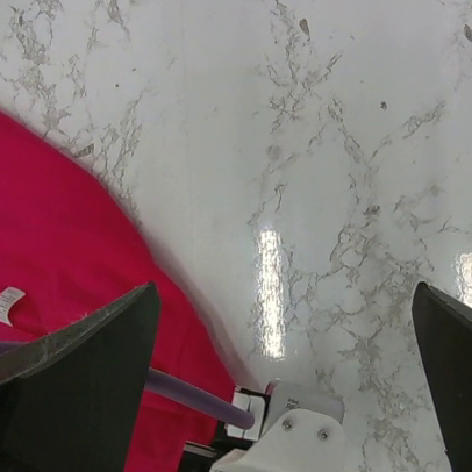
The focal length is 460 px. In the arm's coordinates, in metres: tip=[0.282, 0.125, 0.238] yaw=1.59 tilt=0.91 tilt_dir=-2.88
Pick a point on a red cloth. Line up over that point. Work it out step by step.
Red cloth: at (24, 221)
Going straight down, the gripper lands at: (369, 261)
Offset right in the image ≈ -0.326 m
Offset up in the image ≈ 0.037 m
Image right, in the arm's axes = (cos(yaw), sin(yaw)) = (cos(1.59), sin(1.59)) = (-0.019, 1.000)
Image up, in the arm's axes = (-sin(yaw), cos(yaw)) = (-1.000, -0.019)
Move = offset right × image right + offset up × image up = -0.326 × (-0.019, 1.000) + 0.037 × (-1.000, -0.019) = (-0.031, -0.327) m
Goal = tip + move = (0.282, 0.125) + (-0.031, -0.327) = (0.251, -0.202) m
Length of the move = √((-0.031)² + (-0.327)²) = 0.328 m
Already lined up (within 0.02 m)? 0.328 ≥ 0.02, so no
